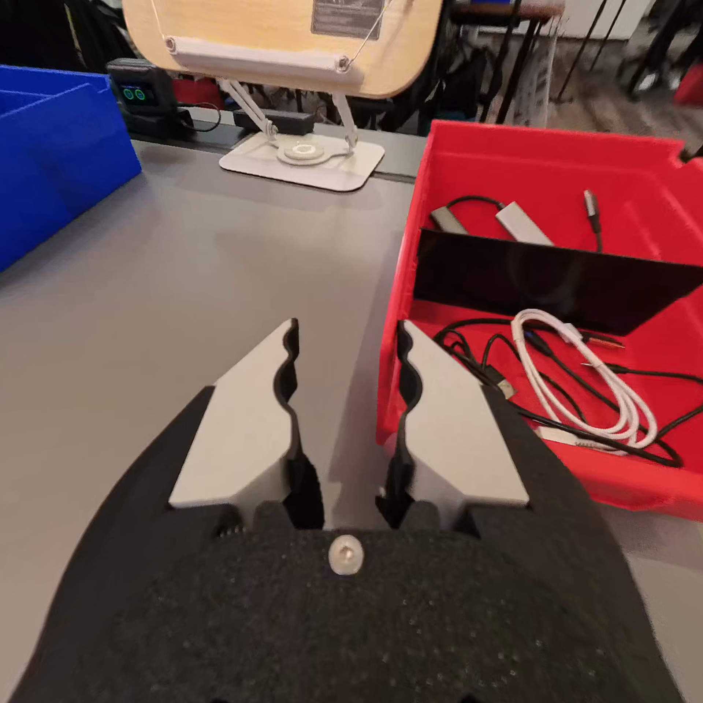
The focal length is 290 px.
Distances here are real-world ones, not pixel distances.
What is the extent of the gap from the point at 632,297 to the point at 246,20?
0.446 metres

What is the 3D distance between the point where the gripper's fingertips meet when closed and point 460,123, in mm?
256

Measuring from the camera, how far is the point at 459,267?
0.239 meters

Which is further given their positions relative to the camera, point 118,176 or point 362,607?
point 118,176

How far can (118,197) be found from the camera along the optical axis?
1.270ft

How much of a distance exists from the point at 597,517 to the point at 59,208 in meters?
0.509

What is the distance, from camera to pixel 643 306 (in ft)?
0.739

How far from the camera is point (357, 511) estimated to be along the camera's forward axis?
178mm

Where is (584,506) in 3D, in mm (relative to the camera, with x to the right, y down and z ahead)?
(48, 32, 60)

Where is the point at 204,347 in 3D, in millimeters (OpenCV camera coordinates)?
(-124, -4, 248)

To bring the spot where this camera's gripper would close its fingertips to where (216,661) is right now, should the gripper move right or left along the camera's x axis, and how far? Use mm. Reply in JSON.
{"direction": "left", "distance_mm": 17}

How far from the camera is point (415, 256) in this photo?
0.724 feet

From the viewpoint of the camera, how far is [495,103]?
8.312 feet

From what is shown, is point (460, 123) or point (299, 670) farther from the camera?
point (460, 123)

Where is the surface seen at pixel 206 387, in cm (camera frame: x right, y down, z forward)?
(-4.5, 1.1, 9.1)

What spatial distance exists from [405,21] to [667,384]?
1.254 feet

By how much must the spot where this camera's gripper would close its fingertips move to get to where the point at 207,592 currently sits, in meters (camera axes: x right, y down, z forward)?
(-0.021, 0.052, -0.107)

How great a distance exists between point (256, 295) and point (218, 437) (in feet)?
0.756

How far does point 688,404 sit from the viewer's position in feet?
0.633

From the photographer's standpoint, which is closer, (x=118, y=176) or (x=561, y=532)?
(x=561, y=532)

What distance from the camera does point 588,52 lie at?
152.91 inches

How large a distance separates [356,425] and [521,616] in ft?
0.553

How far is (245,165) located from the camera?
1.439 ft

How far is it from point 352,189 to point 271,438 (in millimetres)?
414

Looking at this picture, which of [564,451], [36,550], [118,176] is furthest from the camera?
[118,176]

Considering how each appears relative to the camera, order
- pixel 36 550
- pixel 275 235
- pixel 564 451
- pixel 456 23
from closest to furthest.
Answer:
pixel 564 451 → pixel 36 550 → pixel 275 235 → pixel 456 23

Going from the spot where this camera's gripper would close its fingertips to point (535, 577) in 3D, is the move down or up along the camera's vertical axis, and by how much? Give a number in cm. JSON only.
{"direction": "down", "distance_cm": 5.3}
